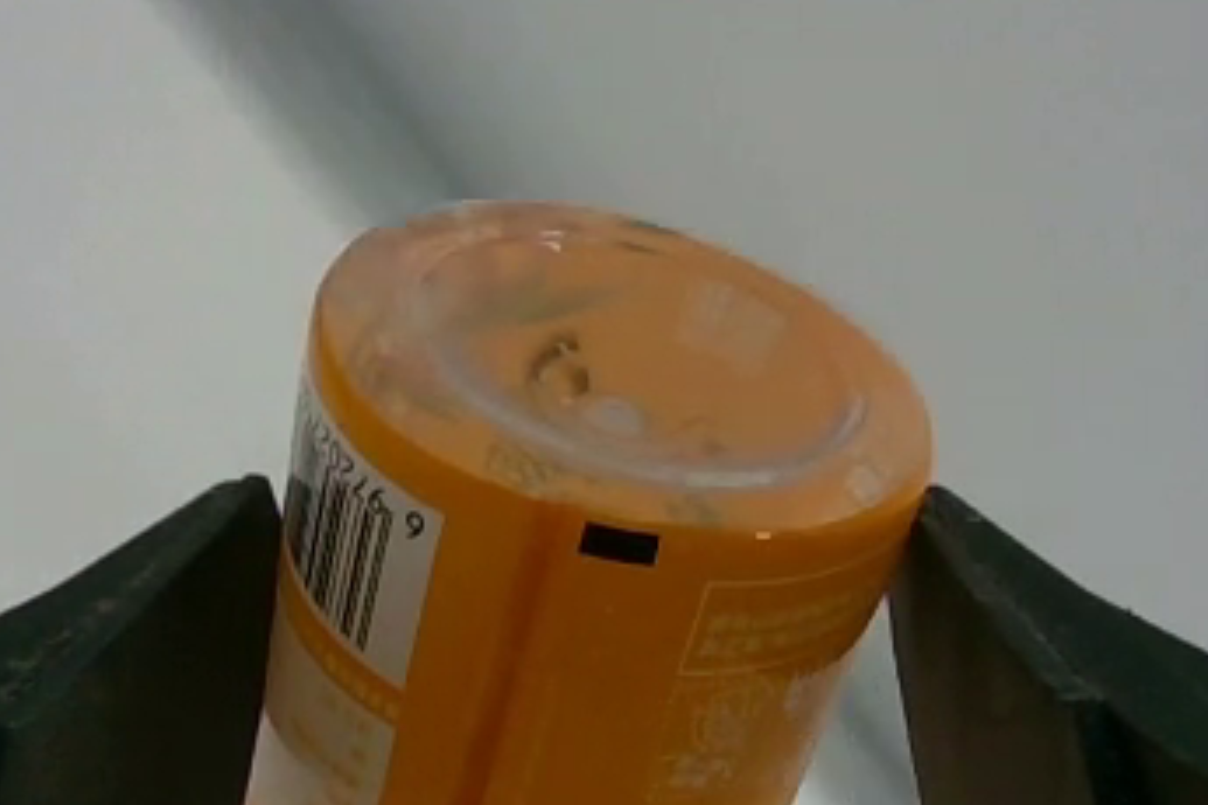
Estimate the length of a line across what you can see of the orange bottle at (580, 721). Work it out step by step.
Physical size ≈ 5.5 cm
Endpoints: (276, 606), (794, 802)
Size in the image = sqrt((794 - 276)^2 + (802 - 606)^2) = 554 px
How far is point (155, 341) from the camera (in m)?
0.465
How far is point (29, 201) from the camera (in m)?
0.444
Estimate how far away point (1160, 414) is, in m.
0.481
